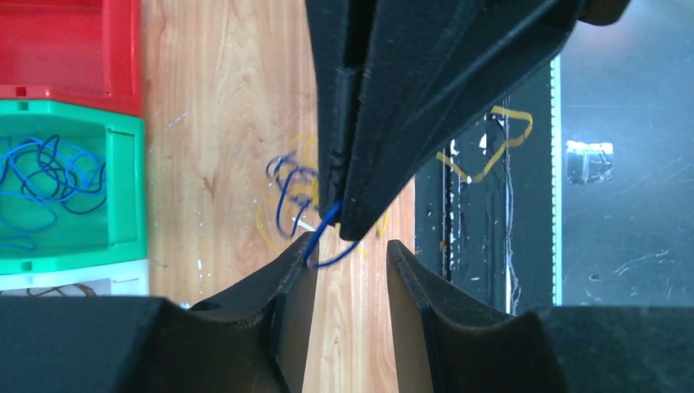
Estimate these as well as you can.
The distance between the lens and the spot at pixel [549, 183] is 15.2 inches.
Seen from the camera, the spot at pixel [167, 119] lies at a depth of 13.1 inches.
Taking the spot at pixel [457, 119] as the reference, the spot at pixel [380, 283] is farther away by 10.5 inches.
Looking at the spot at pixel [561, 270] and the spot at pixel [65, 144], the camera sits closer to the spot at pixel [65, 144].
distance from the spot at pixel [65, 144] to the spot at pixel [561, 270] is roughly 19.7 inches
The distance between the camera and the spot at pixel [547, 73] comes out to 15.3 inches.
